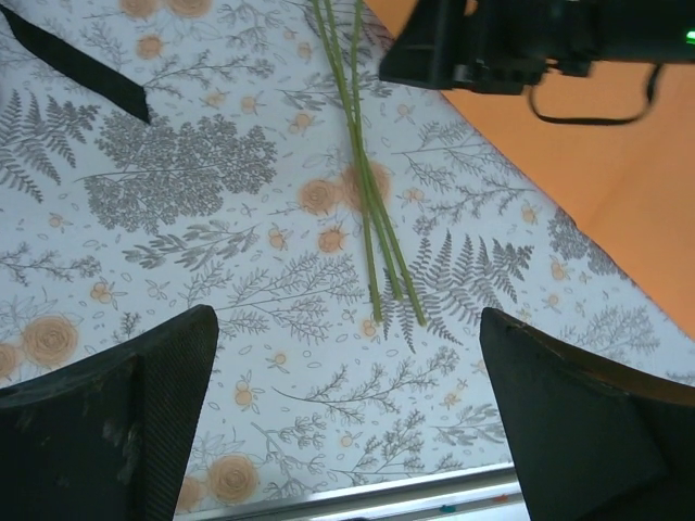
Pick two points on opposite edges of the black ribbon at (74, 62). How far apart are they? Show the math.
Actual size ≈ 2.4 cm
Edge pixels: (67, 76), (82, 51)
Apparent size = √((82 − 67)² + (76 − 51)²) = 29 px
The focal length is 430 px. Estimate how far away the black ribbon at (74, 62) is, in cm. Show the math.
Depth = focal length × actual size / apparent size = 430 × 2.4 / 29 = 35.6 cm
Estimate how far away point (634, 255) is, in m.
0.399
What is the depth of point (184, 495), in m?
0.338
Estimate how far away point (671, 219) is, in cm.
40.7
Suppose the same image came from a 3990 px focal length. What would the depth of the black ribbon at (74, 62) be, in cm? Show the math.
Depth = focal length × actual size / apparent size = 3990 × 2.4 / 29 = 330.2 cm
